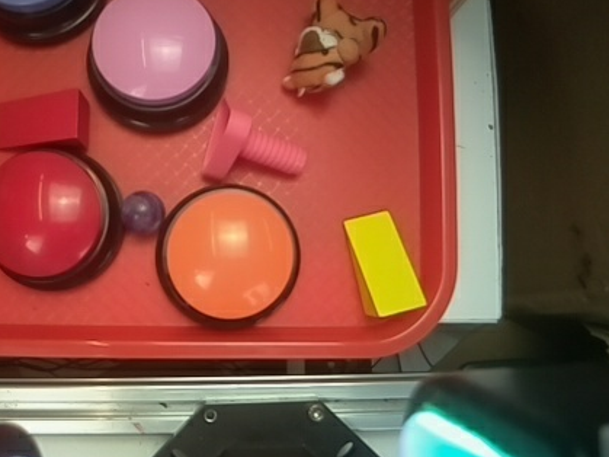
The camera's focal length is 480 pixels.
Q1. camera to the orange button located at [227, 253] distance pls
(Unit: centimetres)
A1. Relative to the camera, the orange button located at [227, 253] sits at a depth of 27.7 centimetres.

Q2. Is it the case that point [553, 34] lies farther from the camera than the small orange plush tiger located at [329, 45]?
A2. Yes.

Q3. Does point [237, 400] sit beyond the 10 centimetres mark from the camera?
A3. Yes.

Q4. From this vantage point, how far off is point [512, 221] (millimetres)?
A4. Along the camera's viewing axis, point [512, 221] is 385 millimetres out.

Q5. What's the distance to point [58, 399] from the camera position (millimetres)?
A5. Point [58, 399] sits 266 millimetres from the camera.

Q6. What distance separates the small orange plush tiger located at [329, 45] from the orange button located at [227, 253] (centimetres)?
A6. The small orange plush tiger located at [329, 45] and the orange button located at [227, 253] are 13.5 centimetres apart.

